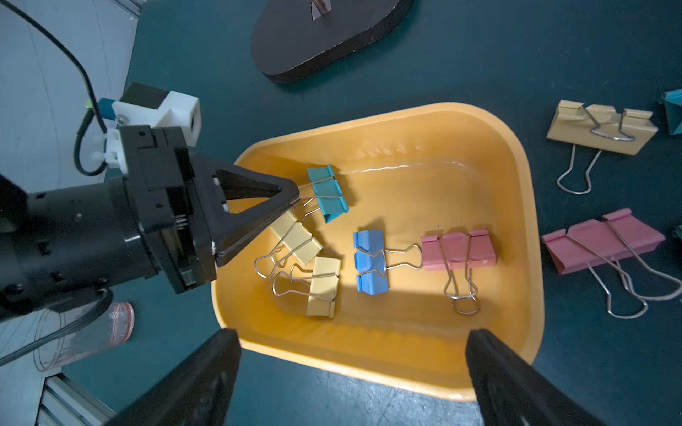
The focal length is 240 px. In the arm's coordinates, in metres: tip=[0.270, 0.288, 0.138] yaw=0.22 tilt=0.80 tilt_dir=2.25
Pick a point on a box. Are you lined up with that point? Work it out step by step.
Box: pixel (522, 221)
Spot straight below the gripper: (408, 304)
Gap right in the picture: about 0.078 m
Gap up in the picture: about 0.053 m
Picture right, in the arm's axes = (cos(yaw), sin(yaw)) = (cos(0.22), sin(0.22)) = (0.976, 0.218)
Picture up, in the arm's axes = (-sin(yaw), cos(yaw)) = (-0.218, 0.976)
Move = gap right * picture right + gap up * picture up = 0.078 * (0.976, 0.218) + 0.053 * (-0.218, 0.976) = (0.065, 0.069) m
New position = tip + move = (0.270, 0.288) + (0.065, 0.069) = (0.335, 0.357) m
Distance to move = sqrt(0.065^2 + 0.069^2) = 0.095 m
Lined up (within 0.02 m)? 0.095 >= 0.02, so no
